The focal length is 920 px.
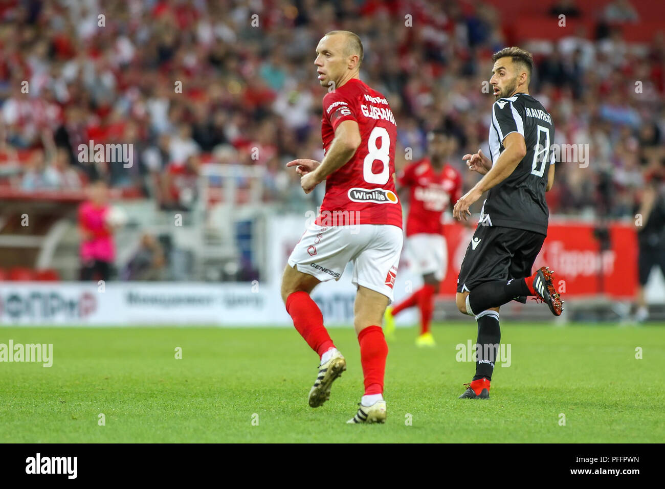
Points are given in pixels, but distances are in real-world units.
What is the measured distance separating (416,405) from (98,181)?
10999mm

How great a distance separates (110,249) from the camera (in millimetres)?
16078

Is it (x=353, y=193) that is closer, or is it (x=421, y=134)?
(x=353, y=193)

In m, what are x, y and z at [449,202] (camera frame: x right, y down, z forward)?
(1.57, -0.56, 12.32)

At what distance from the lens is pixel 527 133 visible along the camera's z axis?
6.58 metres

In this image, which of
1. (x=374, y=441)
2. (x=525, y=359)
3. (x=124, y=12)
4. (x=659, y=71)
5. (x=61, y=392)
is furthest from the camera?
(x=659, y=71)

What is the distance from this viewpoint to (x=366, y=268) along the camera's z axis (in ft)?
18.7

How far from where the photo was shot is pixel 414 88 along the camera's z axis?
74.9ft

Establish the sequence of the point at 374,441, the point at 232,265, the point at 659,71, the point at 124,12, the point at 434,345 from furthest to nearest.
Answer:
1. the point at 659,71
2. the point at 124,12
3. the point at 232,265
4. the point at 434,345
5. the point at 374,441

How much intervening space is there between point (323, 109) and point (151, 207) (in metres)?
11.8

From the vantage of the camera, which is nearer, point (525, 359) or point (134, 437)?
point (134, 437)

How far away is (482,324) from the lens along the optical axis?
680 cm

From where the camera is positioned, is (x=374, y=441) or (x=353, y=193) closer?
(x=374, y=441)

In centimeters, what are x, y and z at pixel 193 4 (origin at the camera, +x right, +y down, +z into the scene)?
(-330, -567, 2181)

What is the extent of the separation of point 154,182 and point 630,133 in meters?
13.5

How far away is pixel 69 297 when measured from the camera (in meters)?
16.0

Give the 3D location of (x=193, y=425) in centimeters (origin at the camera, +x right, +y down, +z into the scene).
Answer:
(-79, 103, 525)

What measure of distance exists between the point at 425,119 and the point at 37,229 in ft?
31.4

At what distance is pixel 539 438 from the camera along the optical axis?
489 centimetres

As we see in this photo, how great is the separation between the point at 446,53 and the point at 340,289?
1032 centimetres

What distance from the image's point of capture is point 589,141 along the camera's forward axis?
23281 mm

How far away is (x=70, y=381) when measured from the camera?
7637 millimetres
